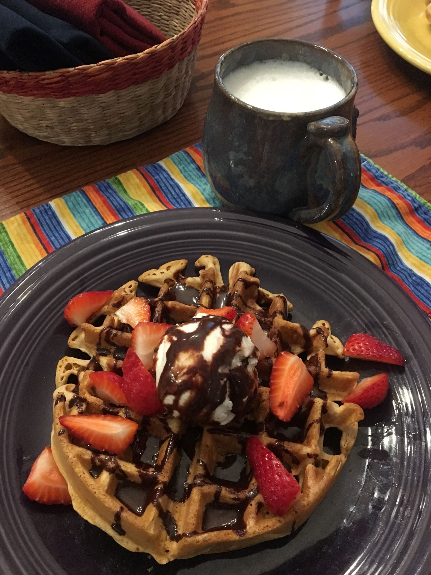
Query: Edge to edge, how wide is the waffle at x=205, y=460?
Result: Looks like 167 mm.
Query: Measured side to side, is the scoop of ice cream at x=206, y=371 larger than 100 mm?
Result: no
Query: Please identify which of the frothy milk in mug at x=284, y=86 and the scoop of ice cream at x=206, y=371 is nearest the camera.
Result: the scoop of ice cream
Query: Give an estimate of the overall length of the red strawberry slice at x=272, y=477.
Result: around 40 mm
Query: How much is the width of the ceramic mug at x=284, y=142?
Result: The ceramic mug at x=284, y=142: about 103 mm.
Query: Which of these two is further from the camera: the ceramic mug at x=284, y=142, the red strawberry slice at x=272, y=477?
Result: The ceramic mug is further.
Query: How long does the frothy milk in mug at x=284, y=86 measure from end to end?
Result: I'd put the frothy milk in mug at x=284, y=86 at 82 mm.
